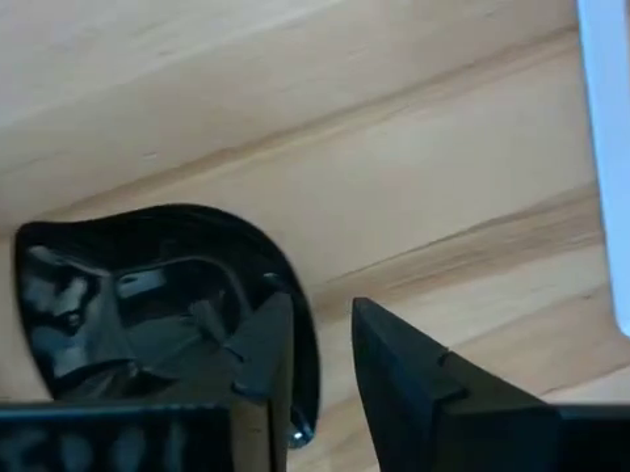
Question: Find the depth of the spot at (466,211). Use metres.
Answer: Around 0.157 metres.

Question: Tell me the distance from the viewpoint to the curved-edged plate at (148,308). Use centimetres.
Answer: 13.8 centimetres or so.

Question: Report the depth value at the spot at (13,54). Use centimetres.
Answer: About 12.1 centimetres from the camera.

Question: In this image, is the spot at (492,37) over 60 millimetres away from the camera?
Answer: yes

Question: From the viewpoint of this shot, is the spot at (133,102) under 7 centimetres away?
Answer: no

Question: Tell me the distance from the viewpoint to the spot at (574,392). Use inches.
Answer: The spot at (574,392) sits about 7.4 inches away.

